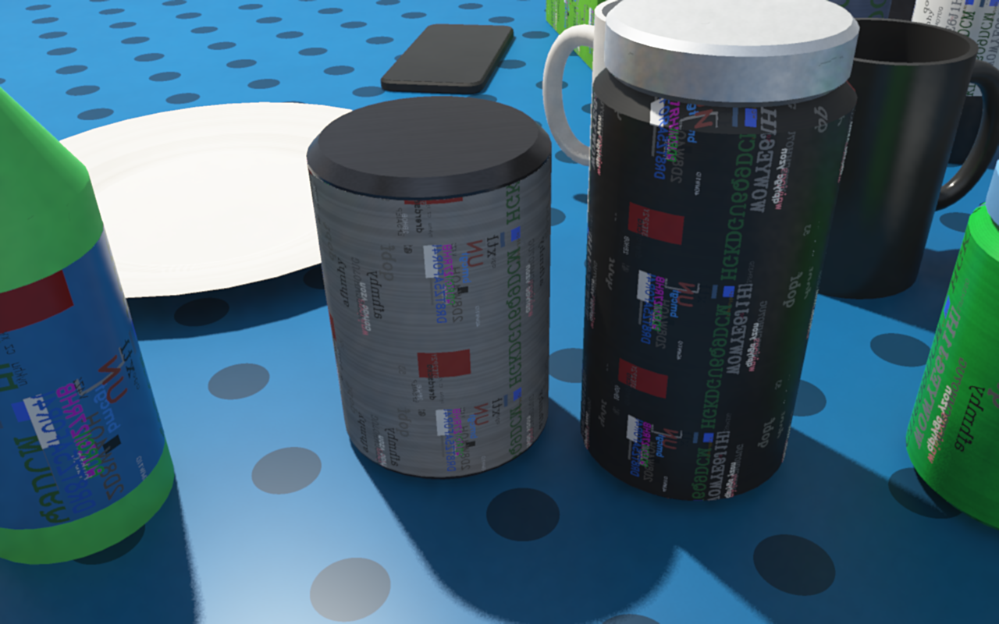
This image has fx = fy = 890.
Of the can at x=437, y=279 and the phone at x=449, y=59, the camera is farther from the phone.
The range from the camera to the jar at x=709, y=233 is 9 inches.
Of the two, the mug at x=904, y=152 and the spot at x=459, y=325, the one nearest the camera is the spot at x=459, y=325.
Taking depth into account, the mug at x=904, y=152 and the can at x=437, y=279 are 8 inches apart.
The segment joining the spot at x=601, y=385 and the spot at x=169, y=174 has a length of 13 inches.
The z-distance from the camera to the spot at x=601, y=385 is 11 inches.
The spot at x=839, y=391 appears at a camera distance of 13 inches.
